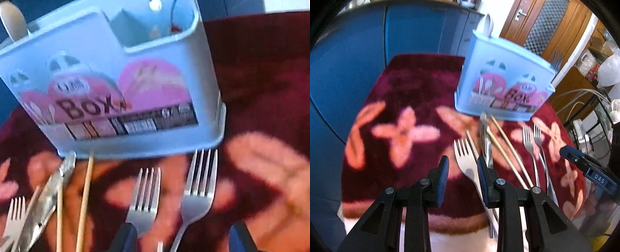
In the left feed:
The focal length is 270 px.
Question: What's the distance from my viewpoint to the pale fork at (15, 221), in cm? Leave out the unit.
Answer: 22.6

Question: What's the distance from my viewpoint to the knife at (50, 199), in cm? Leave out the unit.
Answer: 23.0

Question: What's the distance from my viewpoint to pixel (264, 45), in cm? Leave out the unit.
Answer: 32.3

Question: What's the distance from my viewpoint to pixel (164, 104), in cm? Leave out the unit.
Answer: 20.2

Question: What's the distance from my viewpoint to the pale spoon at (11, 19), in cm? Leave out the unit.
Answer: 22.8

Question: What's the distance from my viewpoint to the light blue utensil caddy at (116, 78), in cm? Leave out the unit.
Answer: 19.1

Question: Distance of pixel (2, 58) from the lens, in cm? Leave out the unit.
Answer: 20.5

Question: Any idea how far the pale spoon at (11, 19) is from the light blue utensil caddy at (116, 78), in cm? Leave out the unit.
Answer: 14.5

